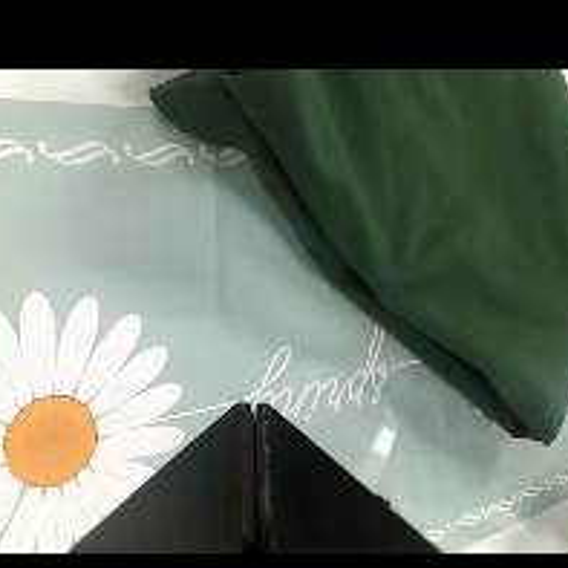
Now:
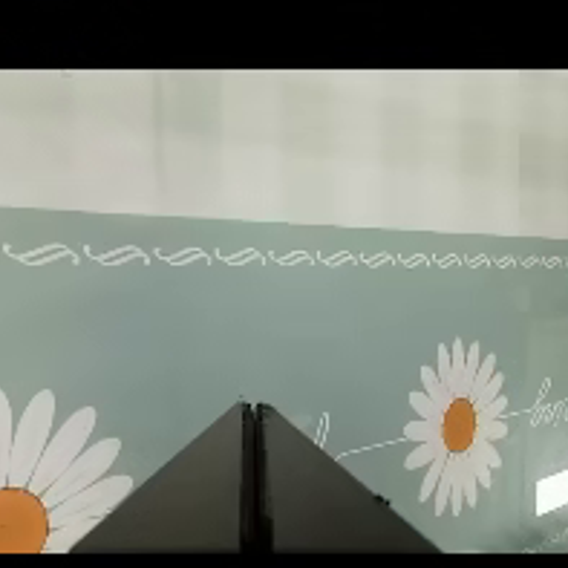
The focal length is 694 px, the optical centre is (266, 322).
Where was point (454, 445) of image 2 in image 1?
hidden
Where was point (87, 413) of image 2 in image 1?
[133, 321]
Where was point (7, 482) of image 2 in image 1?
[53, 390]
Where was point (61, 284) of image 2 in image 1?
[101, 184]
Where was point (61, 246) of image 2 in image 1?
[99, 145]
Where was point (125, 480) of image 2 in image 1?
[174, 388]
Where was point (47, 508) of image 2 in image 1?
[96, 416]
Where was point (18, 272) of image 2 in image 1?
[56, 172]
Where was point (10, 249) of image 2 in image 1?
[45, 148]
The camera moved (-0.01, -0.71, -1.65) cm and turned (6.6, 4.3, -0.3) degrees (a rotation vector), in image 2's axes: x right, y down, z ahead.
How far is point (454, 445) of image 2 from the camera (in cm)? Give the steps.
Match in image 1: hidden, so can't triangulate
Depth ≈ 46.9 cm
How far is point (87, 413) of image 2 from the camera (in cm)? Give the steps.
Match in image 1: (133, 321)
Lens distortion: small
Corrected for the turn = (133, 321) rotated by (-6.6, -4.3, 0.3) degrees = (77, 401)
Disparity in y = 401 − 413 = -12 px
Pixels from centre = 401 − 322 = 79 px
Depth = (focal length × move down − pixels from centre × move ahead) ÷ disparity = (694 × (-0.71) − 79 × (-1.65)) ÷ (-12) = (-492.74 − (-130.35)) ÷ (-12) = -362.39 ÷ (-12) = 30.2 cm
